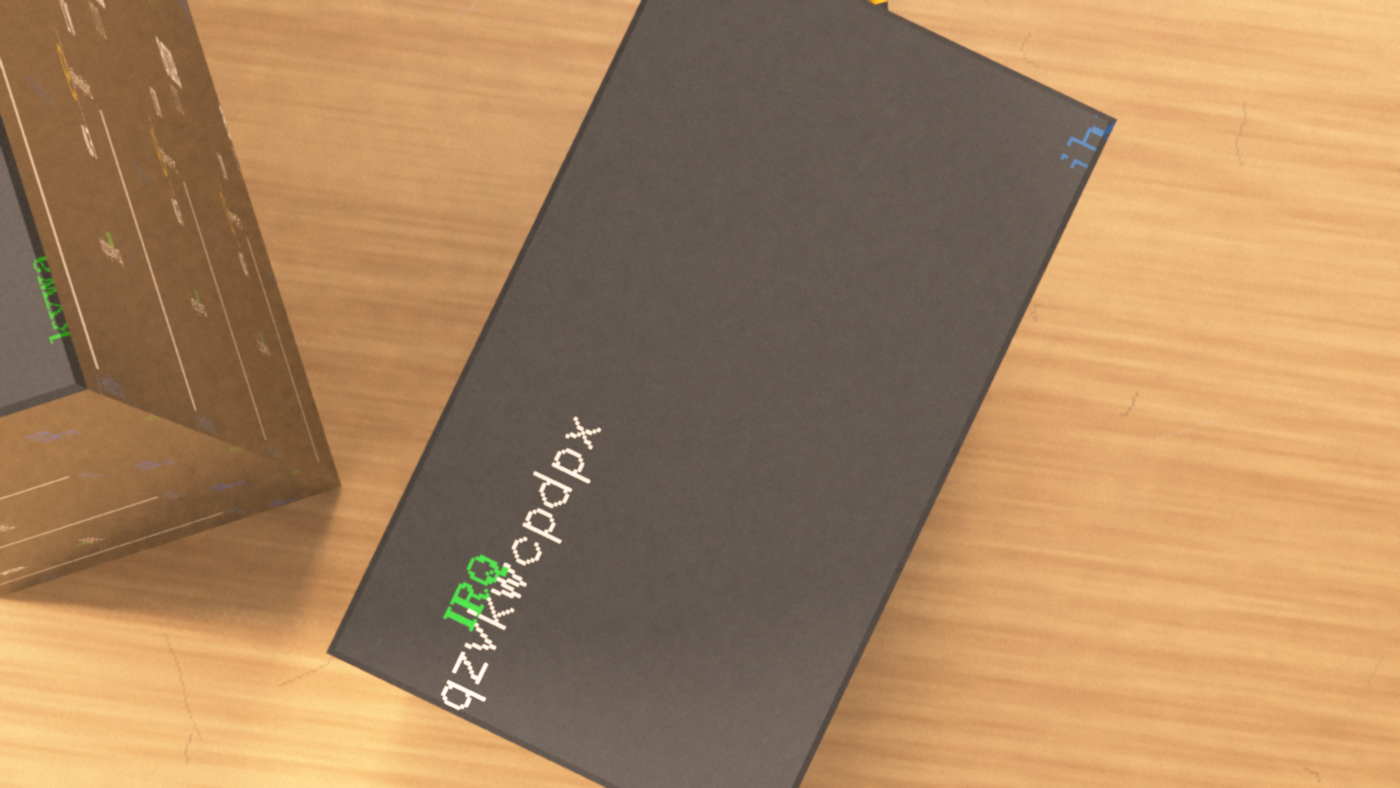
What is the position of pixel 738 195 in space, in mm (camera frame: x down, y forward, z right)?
(-23, 513, 4)

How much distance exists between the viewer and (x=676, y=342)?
0.51 metres

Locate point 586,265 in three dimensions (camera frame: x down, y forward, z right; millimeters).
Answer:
(-15, 513, -13)

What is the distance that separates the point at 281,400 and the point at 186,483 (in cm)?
5.8

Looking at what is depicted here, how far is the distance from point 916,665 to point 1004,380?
0.05 metres

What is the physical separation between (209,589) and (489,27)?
0.323 feet

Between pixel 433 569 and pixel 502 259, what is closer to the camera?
pixel 433 569

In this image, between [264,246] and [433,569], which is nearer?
[433,569]

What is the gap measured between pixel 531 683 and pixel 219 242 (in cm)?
12.0

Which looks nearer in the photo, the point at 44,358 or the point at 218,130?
the point at 44,358

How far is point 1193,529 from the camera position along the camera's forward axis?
694 mm

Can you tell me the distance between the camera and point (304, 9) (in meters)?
0.70

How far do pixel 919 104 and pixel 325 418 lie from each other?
20.3cm

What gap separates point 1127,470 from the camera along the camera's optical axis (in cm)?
69.4

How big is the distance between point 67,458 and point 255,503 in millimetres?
192

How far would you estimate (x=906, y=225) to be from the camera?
51.3cm

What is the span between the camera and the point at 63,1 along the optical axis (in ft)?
1.63

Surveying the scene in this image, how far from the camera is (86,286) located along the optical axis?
0.43 m

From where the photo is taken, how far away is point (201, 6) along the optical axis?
2.289ft

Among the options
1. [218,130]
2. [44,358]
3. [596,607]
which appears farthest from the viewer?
[218,130]

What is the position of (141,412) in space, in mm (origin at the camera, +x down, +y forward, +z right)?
(2, 444, -56)

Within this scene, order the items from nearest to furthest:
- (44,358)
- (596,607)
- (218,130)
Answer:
(44,358)
(596,607)
(218,130)

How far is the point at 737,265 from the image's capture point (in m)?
0.51
